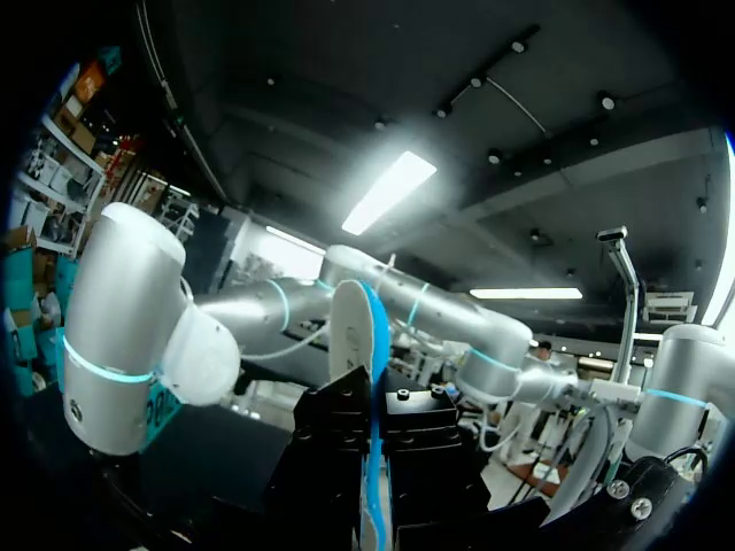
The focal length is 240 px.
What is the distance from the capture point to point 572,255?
8.052 feet

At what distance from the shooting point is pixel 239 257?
406.9 centimetres

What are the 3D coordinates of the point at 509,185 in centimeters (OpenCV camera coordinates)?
(125.8, -90.0, 188.1)

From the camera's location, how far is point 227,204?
159.25 inches

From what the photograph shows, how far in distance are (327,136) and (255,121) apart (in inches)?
39.82

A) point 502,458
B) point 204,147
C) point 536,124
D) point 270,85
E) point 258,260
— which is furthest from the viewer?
point 258,260

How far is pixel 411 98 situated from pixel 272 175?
8.283 feet

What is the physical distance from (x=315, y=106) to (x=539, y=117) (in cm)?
205.0

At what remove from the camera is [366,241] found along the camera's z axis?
4278mm

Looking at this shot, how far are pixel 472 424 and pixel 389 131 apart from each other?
286.0 cm

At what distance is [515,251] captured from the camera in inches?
118.30

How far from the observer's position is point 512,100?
1212 millimetres

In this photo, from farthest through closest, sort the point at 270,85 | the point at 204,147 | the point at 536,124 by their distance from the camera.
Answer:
the point at 204,147 → the point at 270,85 → the point at 536,124

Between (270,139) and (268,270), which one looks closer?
(270,139)

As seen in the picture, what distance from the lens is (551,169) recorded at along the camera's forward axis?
142.0 centimetres

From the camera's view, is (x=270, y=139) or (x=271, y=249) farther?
(x=271, y=249)

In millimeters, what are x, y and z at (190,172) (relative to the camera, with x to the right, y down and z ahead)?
(-3520, -2092, 3292)

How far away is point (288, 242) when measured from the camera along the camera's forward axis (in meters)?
4.367

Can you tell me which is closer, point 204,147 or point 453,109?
point 453,109

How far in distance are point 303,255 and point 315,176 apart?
175.0 cm

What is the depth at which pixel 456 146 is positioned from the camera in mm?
1920

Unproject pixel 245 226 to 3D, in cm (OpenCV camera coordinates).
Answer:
(-248.4, -106.7, 412.8)

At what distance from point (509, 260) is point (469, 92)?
8.258 feet
